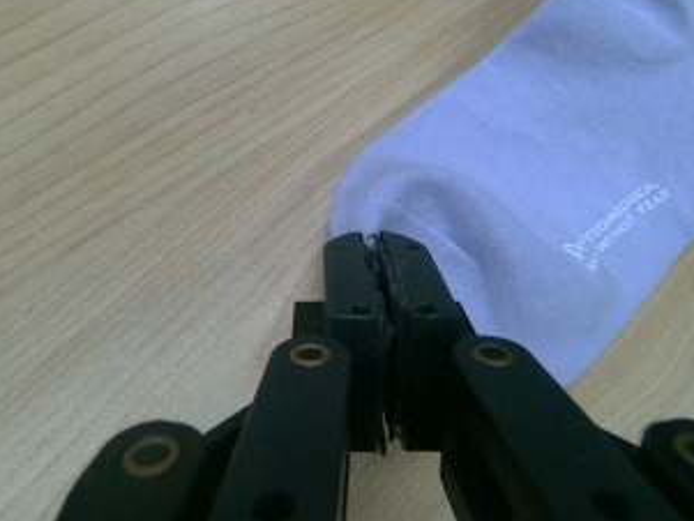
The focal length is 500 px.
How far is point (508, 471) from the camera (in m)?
0.056
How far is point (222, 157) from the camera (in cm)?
14.7
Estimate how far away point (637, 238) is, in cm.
14.2
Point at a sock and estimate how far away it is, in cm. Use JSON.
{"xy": [577, 157], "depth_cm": 15.2}
